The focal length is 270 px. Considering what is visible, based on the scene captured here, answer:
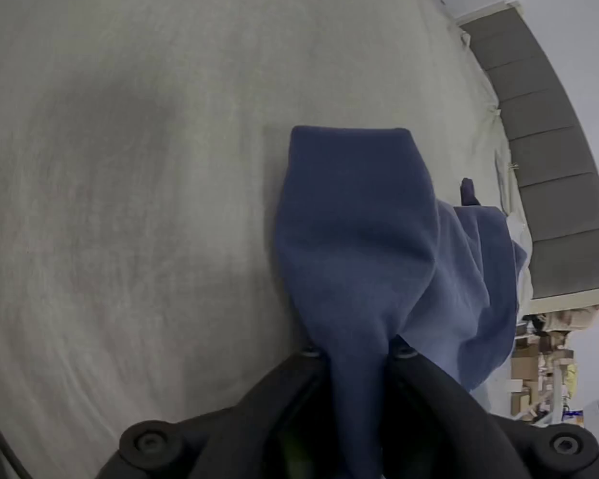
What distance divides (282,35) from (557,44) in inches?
66.56

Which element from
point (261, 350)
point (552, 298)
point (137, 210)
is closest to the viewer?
point (137, 210)

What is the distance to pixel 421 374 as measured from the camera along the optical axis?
7.2 centimetres

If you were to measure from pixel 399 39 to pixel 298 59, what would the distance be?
190 mm

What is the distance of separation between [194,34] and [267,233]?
0.086 metres

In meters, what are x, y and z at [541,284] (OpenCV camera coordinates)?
(0.638, 0.142, 0.528)

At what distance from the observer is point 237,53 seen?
9.9 cm

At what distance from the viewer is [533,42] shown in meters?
0.526

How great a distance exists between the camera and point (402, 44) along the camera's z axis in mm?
230

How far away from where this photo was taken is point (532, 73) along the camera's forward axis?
21.36 inches

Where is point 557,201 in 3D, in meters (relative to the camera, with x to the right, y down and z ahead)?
(0.686, -0.090, 0.497)

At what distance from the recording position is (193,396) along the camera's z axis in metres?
0.076

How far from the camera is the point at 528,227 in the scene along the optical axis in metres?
0.559

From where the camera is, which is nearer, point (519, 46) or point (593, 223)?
point (593, 223)

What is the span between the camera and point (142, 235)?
2.92 inches

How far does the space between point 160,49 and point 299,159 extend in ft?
0.234

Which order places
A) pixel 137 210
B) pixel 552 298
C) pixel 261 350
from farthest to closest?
1. pixel 552 298
2. pixel 261 350
3. pixel 137 210

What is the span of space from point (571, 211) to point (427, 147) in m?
0.642

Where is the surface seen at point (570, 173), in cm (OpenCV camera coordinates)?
(72.6, -17.1, 46.5)

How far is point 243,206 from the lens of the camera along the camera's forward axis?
0.322ft

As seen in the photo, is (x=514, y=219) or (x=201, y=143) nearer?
(x=201, y=143)

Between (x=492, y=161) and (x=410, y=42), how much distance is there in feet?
1.205

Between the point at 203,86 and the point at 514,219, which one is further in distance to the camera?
the point at 514,219
